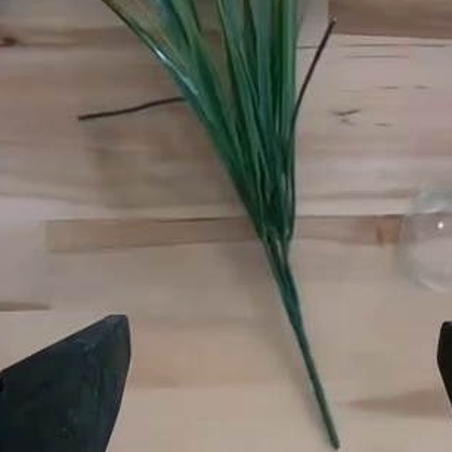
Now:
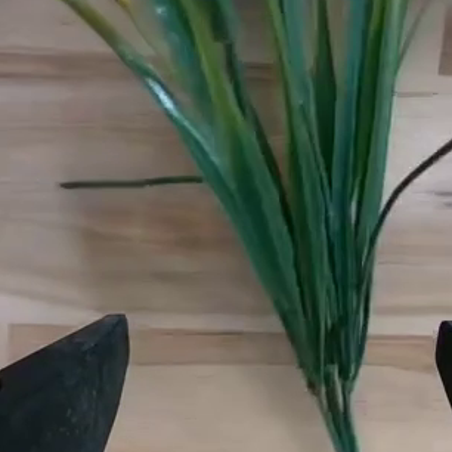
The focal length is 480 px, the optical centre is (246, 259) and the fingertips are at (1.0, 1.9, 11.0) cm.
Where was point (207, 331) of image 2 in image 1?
[186, 218]
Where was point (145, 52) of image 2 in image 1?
[138, 22]
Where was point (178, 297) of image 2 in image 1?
[164, 195]
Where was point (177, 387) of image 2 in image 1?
[167, 262]
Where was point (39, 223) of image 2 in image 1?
[64, 146]
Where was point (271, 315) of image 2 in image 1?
[231, 204]
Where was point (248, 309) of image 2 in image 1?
[215, 200]
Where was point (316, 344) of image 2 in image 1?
[258, 215]
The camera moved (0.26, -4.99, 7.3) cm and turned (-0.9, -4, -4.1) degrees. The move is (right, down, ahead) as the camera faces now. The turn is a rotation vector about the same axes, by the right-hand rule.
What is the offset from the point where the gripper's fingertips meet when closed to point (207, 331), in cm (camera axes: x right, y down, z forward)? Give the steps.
Match in image 1: (186, 218)
Lens distortion: small
Without the rotation = (186, 218) rotated by (0.9, 4, 4.1) degrees = (223, 208)
Disparity in y = 208 − 331 = -123 px
Pixels from centre = 208 − 259 = -51 px
Depth = (focal length × move down − pixels from centre × move ahead) ÷ disparity = (480 × (-4.99) − (-51) × 7.3) ÷ (-123) = (-2395.2 − (-372.3)) ÷ (-123) = -2022.9 ÷ (-123) = 16.4 cm
Right of the camera = (x − centre x) × depth ÷ focal length = (207 − 246) × 16.4 ÷ 480 = -1.3 cm
Down from the camera = (y − centre y) × depth ÷ focal length = (331 − 259) × 16.4 ÷ 480 = 2.5 cm
Offset = (right, down, depth) − fingertips = (-1.3, 2.5, 16.4) − (1.0, 1.9, 11.0) = (-2.3, 0.6, 5.4) cm
Between the fingers? no
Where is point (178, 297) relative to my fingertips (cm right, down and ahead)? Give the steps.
Match in image 1: (164, 195)
Lens distortion: small
Without the rotation = (164, 195) rotated by (0.9, 4, 4.1) degrees = (203, 183)
Disparity in y = 183 − 297 = -114 px
Pixels from centre = 183 − 259 = -76 px
Depth = (focal length × move down − pixels from centre × move ahead) ÷ disparity = (480 × (-4.99) − (-76) × 7.3) ÷ (-114) = (-2395.2 − (-554.8)) ÷ (-114) = -1840.4 ÷ (-114) = 16.1 cm
Right of the camera = (x − centre x) × depth ÷ focal length = (178 − 246) × 16.1 ÷ 480 = -2.3 cm
Down from the camera = (y − centre y) × depth ÷ focal length = (297 − 259) × 16.1 ÷ 480 = 1.3 cm
Offset = (right, down, depth) − fingertips = (-2.3, 1.3, 16.1) − (1.0, 1.9, 11.0) = (-3.3, -0.6, 5.1) cm
Between the fingers? no
